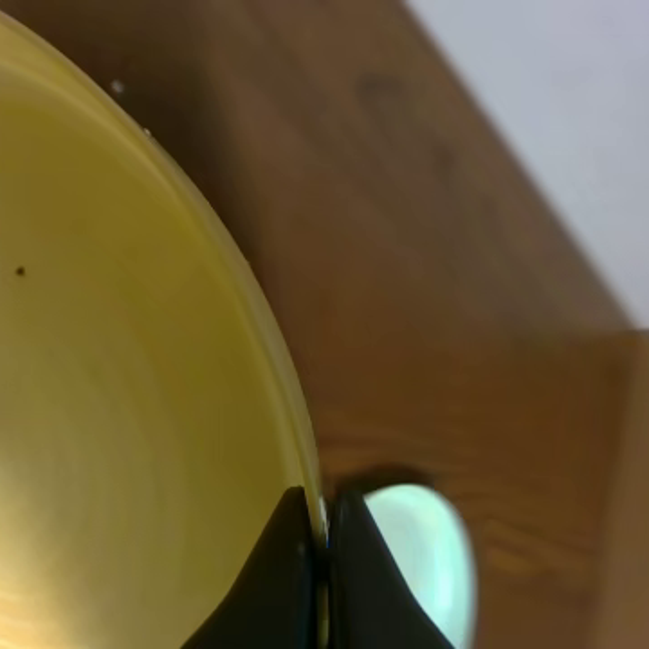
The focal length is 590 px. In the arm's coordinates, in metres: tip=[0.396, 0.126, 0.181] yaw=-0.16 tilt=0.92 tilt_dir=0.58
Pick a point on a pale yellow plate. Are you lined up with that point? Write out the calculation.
Pale yellow plate: at (27, 447)
Going straight down, the gripper lands at: (248, 520)
Error right in the picture ≈ -0.028 m
Error up in the picture ≈ 0.012 m
Picture right, in the arm's axes = (cos(yaw), sin(yaw)) = (cos(-0.16), sin(-0.16)) = (0.987, -0.159)
Picture up, in the arm's axes = (-sin(yaw), cos(yaw)) = (0.159, 0.987)
Move = error right * picture right + error up * picture up = -0.028 * (0.987, -0.159) + 0.012 * (0.159, 0.987) = (-0.026, 0.016) m
Target = tip + move = (0.396, 0.126) + (-0.026, 0.016) = (0.370, 0.142) m
Length of the move = sqrt((-0.026)^2 + 0.016^2) = 0.031 m
Lined up (within 0.02 m)? 0.031 >= 0.02, so no
